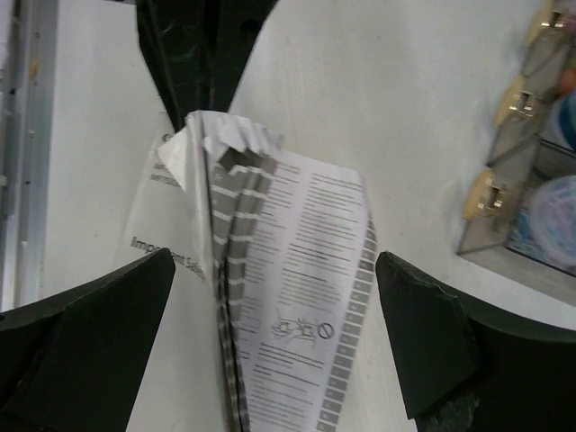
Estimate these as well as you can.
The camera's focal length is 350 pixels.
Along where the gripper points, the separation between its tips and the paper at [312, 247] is 79 millimeters.
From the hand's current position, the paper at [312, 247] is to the right.
